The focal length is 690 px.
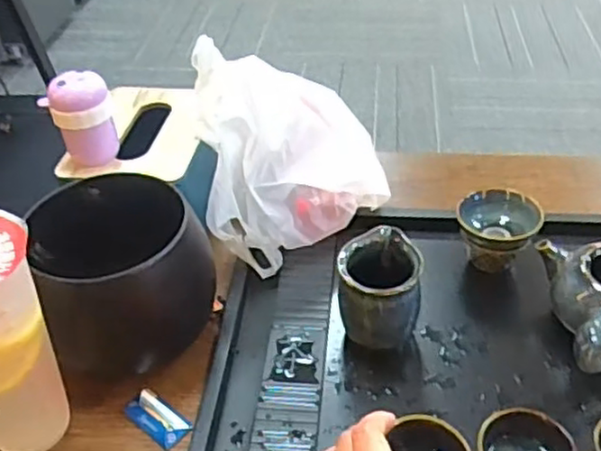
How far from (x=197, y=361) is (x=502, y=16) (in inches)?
95.73

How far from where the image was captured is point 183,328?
0.56 metres

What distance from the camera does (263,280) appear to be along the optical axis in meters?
0.66

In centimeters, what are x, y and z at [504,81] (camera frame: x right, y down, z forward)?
(64.5, -45.5, 219.2)

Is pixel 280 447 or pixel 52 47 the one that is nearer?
pixel 280 447

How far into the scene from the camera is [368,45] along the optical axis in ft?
7.96

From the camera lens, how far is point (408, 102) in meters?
2.07

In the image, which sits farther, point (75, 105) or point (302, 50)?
point (302, 50)

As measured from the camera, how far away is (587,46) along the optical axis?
7.894 ft

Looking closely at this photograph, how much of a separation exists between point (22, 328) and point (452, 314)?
1.183 feet

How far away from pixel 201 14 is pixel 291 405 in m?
2.51

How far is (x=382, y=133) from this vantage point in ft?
6.30

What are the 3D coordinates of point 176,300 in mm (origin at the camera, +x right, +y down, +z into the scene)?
(-97, 59, 542)

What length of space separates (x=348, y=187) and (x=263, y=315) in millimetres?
150

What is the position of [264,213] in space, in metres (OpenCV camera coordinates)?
(-0.033, -0.011, 0.630)

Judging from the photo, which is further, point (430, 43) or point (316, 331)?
point (430, 43)

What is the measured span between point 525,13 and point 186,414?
8.394 feet

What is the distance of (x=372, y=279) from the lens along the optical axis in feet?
1.93

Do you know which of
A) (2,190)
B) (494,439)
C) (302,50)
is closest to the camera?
(494,439)

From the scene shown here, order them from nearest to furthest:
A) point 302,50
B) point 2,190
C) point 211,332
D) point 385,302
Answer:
point 385,302 < point 211,332 < point 2,190 < point 302,50

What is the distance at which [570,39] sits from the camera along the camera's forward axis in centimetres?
246.7

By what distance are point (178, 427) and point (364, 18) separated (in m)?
2.37

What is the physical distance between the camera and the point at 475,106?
2042mm
